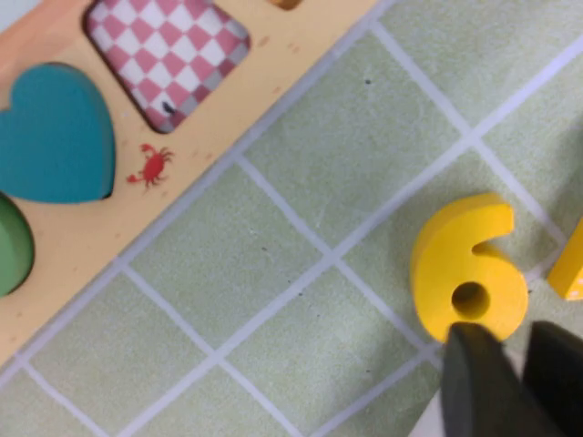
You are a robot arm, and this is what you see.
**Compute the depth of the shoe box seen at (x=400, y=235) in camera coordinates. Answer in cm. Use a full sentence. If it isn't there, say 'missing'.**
missing

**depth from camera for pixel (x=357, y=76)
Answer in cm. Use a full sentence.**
The image puts pixel (x=357, y=76) at a depth of 14.6 centimeters.

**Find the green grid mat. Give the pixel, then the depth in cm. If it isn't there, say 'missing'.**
(x=273, y=273), 16.2 centimeters

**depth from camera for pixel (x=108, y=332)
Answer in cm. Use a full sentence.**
From the lens, pixel (x=108, y=332) is about 17.2 centimeters away.

